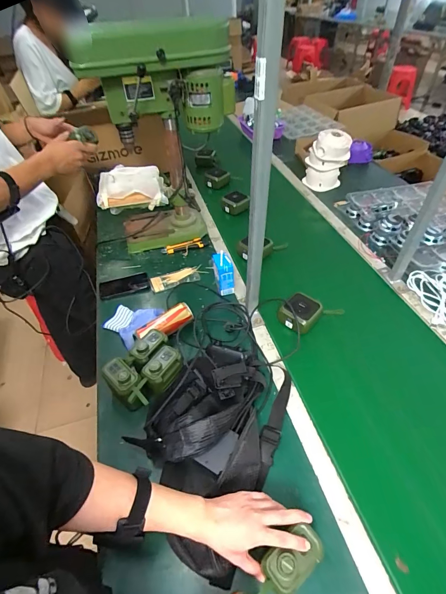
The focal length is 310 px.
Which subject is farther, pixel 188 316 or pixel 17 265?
pixel 17 265

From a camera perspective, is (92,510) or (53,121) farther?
(53,121)

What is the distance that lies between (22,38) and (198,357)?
1.61m

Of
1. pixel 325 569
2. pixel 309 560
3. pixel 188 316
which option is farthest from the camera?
pixel 188 316

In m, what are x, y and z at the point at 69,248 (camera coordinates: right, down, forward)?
(-0.474, -0.152, 0.950)

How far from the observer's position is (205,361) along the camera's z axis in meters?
0.70

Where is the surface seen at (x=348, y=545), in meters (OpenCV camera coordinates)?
(0.204, 0.403, 0.498)

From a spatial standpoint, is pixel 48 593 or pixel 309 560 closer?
pixel 48 593

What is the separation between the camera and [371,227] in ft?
3.49

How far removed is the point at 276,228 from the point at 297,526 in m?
0.90

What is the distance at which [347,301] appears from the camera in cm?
104.5

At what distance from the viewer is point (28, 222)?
0.84 metres

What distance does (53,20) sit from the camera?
1299mm

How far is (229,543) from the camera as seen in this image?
428 mm

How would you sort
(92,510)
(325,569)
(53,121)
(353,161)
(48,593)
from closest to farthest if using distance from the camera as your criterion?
(48,593), (92,510), (325,569), (53,121), (353,161)

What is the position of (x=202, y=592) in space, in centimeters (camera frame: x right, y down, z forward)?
(-3.2, 46.0, 47.7)

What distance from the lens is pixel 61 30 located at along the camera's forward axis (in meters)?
1.31

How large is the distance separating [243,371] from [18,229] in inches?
27.80

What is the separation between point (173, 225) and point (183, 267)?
183mm

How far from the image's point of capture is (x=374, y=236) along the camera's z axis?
40.51 inches

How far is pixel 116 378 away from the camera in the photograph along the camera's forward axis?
24.50 inches

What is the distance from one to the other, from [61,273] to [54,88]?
41.73 inches

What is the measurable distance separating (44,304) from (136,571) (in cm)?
84.9
